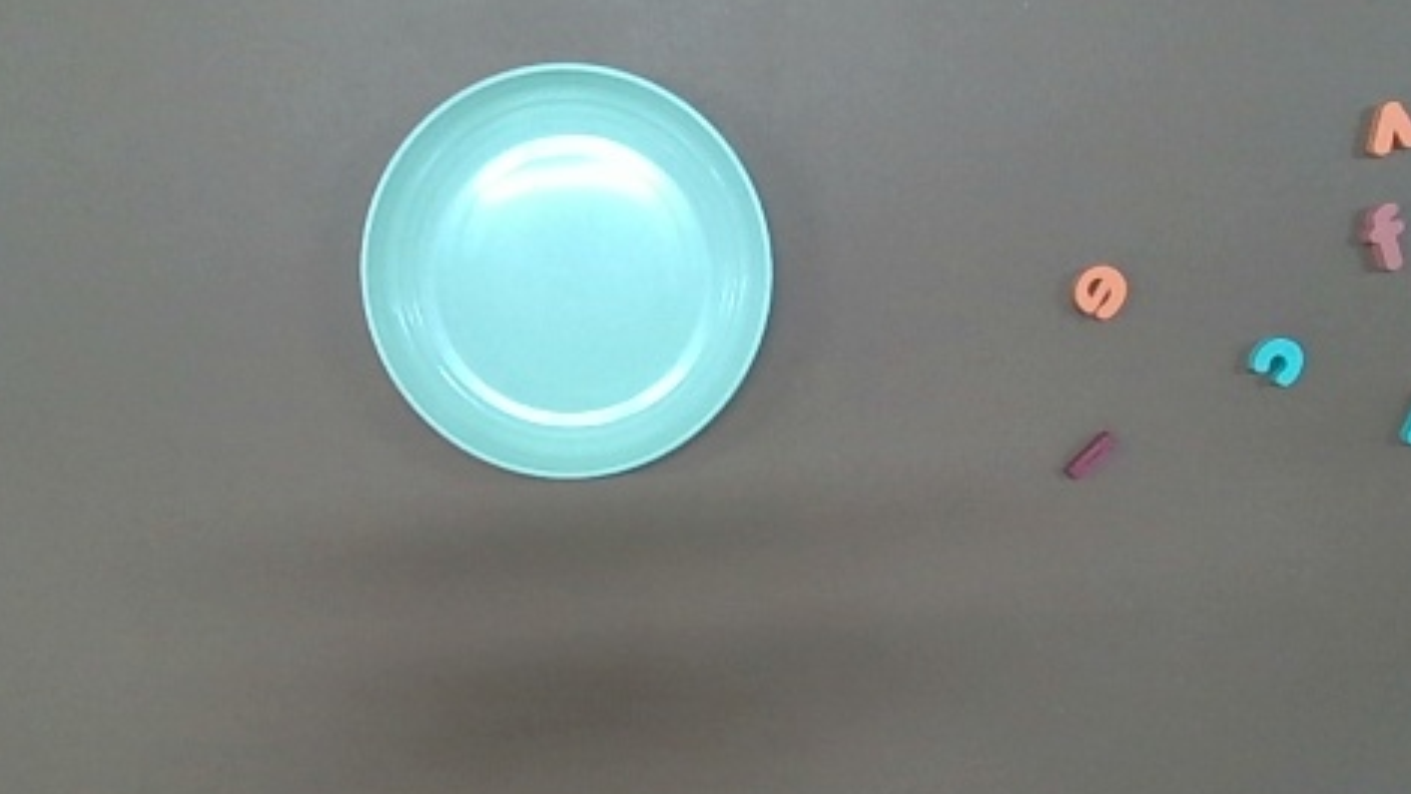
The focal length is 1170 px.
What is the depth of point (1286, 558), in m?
0.609
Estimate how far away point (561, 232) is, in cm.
57.1
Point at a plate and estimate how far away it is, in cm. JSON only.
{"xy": [564, 238], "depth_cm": 57.2}
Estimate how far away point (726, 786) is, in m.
0.631
